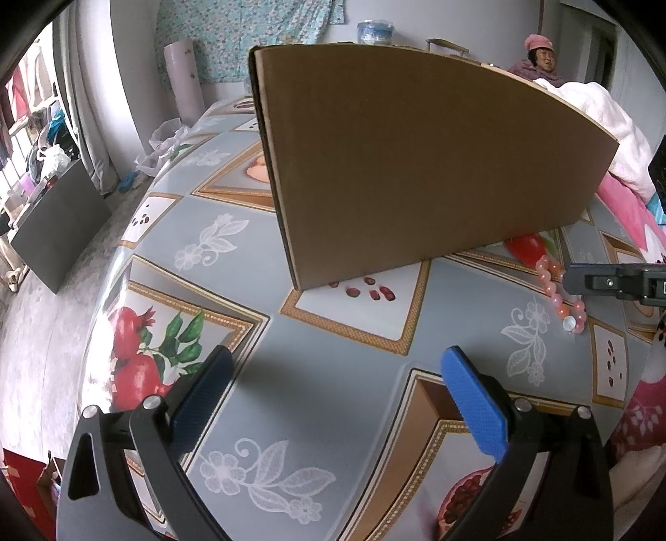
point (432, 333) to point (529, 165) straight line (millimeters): 106
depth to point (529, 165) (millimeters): 95
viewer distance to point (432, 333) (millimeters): 121
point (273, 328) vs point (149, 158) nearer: point (273, 328)
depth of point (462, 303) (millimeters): 131
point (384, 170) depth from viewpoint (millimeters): 86
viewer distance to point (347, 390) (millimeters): 106
